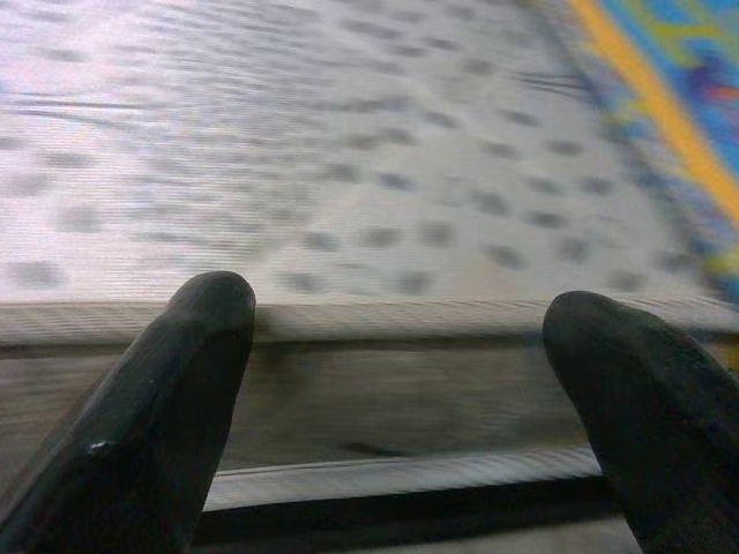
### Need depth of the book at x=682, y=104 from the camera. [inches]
That's 6.3 in.

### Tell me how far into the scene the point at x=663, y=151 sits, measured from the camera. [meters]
0.156 m from the camera.

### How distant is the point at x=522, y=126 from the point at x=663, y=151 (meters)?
Straight line: 0.048 m.

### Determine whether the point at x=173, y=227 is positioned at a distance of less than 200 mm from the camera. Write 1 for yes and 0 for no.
1

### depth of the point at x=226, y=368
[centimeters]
Estimated at 8.2 cm.

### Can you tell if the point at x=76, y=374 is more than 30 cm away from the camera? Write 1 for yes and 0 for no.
0

